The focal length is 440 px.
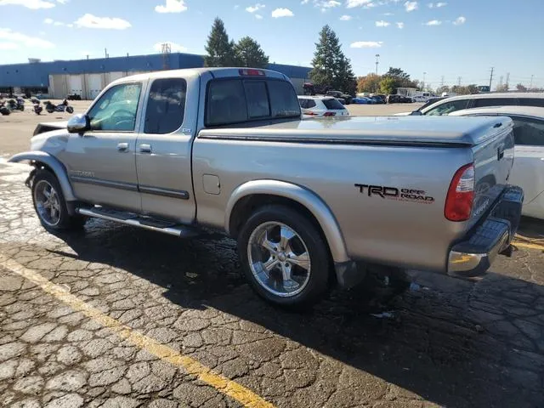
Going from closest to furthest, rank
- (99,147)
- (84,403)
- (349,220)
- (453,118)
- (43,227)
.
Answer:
(84,403) → (349,220) → (453,118) → (99,147) → (43,227)

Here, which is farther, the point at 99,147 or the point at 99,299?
the point at 99,147

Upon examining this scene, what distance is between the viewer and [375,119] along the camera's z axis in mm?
4164

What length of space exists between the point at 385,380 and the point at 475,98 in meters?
6.36

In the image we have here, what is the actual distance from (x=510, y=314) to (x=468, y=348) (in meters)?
0.77

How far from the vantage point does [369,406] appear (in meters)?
2.63

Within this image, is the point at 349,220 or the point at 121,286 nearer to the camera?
the point at 349,220

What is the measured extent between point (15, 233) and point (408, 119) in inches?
201

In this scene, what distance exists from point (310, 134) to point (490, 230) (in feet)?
4.74

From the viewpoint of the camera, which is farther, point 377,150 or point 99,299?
point 99,299

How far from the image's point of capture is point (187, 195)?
13.8 ft

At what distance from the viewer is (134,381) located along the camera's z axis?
9.38 ft

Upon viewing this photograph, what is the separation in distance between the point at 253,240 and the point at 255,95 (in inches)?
69.8

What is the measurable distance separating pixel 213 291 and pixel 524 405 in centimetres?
258

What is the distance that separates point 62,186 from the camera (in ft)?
18.0

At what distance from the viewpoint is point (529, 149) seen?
568 centimetres

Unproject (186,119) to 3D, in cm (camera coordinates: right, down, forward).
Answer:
(-81, -80, 420)

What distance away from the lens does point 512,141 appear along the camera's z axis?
395 cm

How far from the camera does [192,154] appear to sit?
4043 millimetres

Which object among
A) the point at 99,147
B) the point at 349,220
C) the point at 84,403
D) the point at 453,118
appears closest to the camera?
the point at 84,403

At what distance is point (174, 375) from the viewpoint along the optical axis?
9.56 feet

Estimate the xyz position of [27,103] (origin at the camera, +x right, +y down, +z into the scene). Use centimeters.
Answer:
(-3395, -1399, 6181)

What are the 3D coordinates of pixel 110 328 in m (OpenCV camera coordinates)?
(-1.27, 0.98, 3.49)
